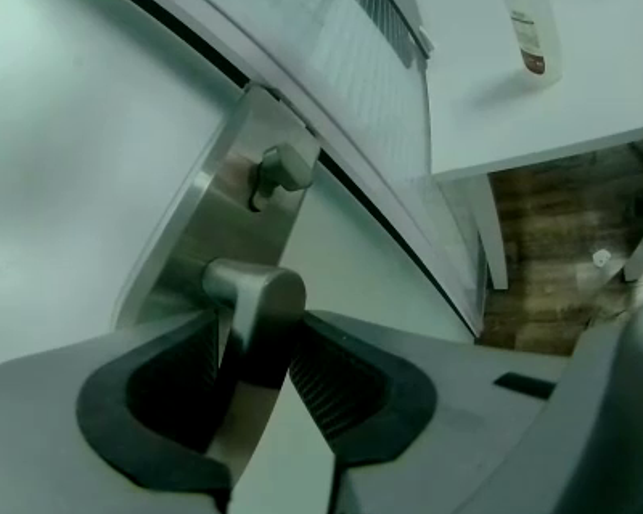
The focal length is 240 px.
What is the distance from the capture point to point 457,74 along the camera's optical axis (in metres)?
0.373

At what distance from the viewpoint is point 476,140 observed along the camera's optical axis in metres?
0.328

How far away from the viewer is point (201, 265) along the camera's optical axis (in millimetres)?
116

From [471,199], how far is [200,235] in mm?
493

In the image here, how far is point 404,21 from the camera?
34.8 centimetres

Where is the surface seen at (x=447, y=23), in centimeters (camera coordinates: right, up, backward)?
(36.2, 53.7, -42.5)

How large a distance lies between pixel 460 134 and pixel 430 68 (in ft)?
0.697

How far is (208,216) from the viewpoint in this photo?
0.371ft

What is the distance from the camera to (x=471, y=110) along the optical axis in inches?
13.46

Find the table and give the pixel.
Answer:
(590, 61)

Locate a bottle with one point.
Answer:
(524, 23)

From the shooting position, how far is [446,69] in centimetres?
39.3

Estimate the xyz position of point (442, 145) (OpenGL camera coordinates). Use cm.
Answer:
(20.5, 16.8, -36.5)

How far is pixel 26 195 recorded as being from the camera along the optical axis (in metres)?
0.061
